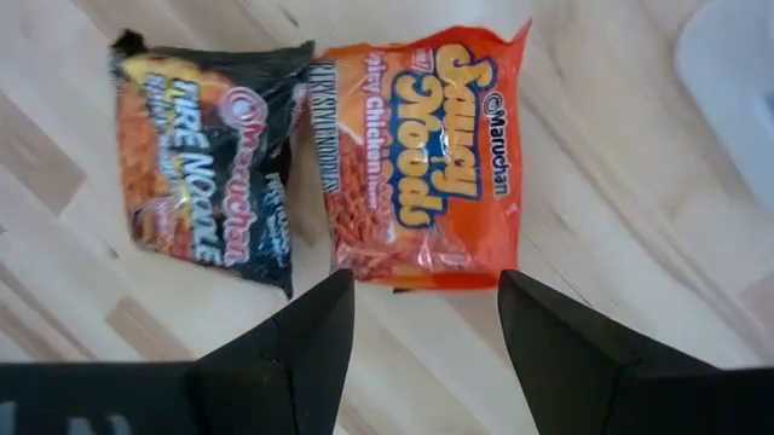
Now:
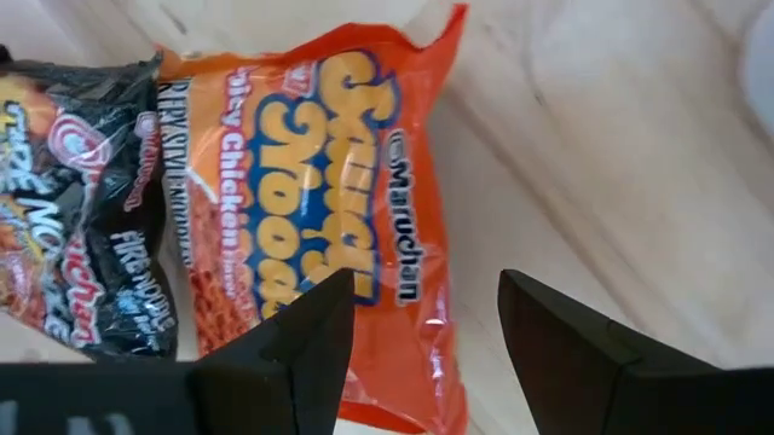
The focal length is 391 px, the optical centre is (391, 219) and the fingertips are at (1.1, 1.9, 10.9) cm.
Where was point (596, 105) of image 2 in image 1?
[595, 79]
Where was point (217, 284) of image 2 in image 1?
[361, 200]
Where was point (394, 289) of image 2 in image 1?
[492, 189]
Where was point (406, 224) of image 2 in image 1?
[501, 148]
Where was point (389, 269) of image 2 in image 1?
[487, 177]
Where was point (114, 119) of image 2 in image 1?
[279, 89]
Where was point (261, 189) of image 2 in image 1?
[400, 132]
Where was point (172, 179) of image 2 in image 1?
[322, 130]
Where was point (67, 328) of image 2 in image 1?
[218, 251]
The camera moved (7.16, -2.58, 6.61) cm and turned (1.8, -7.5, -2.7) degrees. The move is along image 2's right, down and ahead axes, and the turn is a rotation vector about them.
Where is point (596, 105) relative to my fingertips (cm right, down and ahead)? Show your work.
Match in image 1: (595, 79)
Lens distortion: small
Corrected for the turn = (595, 79) rotated by (-1.8, 7.5, 2.7) degrees = (669, 93)
Shift in x = 669 − 596 = 73 px
Pixels from centre = 669 − 391 = 278 px
Depth = (focal length × move right − pixels from centre × move ahead) ÷ shift = (391 × 7.16 − 278 × 6.61) ÷ 73 = (2799.56 − 1837.58) ÷ 73 = 961.98 ÷ 73 = 13.2 cm
Right of the camera = (x − centre x) × depth ÷ focal length = (596 − 391) × 13.2 ÷ 391 = 6.9 cm
Down from the camera = (y − centre y) × depth ÷ focal length = (105 − 219) × 13.2 ÷ 391 = -3.8 cm
From the fingertips = (right, down, depth) − fingertips = (6.9, -3.8, 13.2) − (1.1, 1.9, 10.9) = (5.8, -5.7, 2.3) cm
Between the fingers? no
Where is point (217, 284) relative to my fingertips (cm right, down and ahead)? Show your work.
Match in image 1: (361, 200)
Lens distortion: small
Corrected for the turn = (361, 200) rotated by (-1.8, 7.5, 2.7) degrees = (413, 212)
Shift in x = 413 − 217 = 196 px
Pixels from centre = 413 − 391 = 22 px
Depth = (focal length × move right − pixels from centre × move ahead) ÷ shift = (391 × 7.16 − 22 × 6.61) ÷ 196 = (2799.56 − 145.42) ÷ 196 = 2654.14 ÷ 196 = 13.5 cm
Right of the camera = (x − centre x) × depth ÷ focal length = (217 − 391) × 13.5 ÷ 391 = -6.0 cm
Down from the camera = (y − centre y) × depth ÷ focal length = (284 − 219) × 13.5 ÷ 391 = 2.2 cm
From the fingertips = (right, down, depth) − fingertips = (-6.0, 2.2, 13.5) − (1.1, 1.9, 10.9) = (-7.1, 0.3, 2.6) cm
Between the fingers? no
